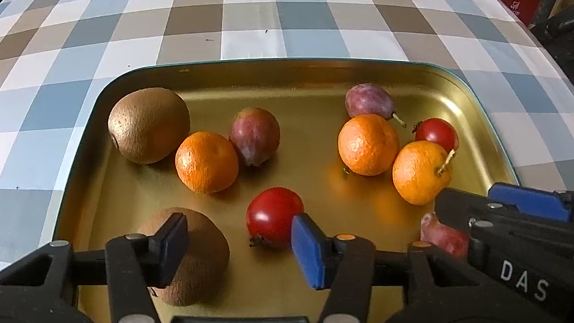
For a two-finger grasp, how wide is the small orange at (205, 157) in inches? Reply in plain English.

From the image, the width of the small orange at (205, 157) is estimated at 1.6 inches.

How much distance separates the camera from the glossy red tomato at (270, 213) in inches? Reply in plain English.

From where the picture was taken, the glossy red tomato at (270, 213) is about 7.6 inches away.

